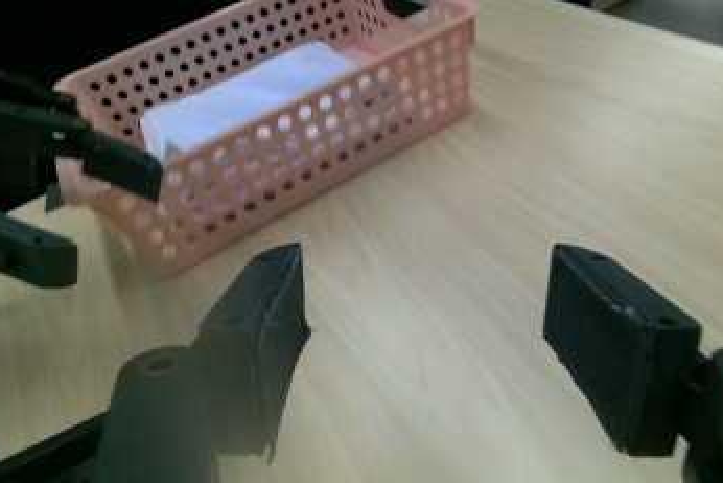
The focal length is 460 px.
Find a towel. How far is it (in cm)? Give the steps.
Location: (182, 122)
Opposite edges: (144, 140), (338, 52)
Size in the image = sqrt((338 - 144)^2 + (140 - 52)^2) = 213 px
Actual size: about 18.9 cm
Distance = focal length * actual size / size in the image = 460 * 18.9 / 213 = 40.8 cm
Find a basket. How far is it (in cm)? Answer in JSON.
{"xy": [262, 168], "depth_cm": 30.1}
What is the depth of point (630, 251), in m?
0.26
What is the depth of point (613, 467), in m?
0.19
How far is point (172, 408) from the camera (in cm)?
5.8
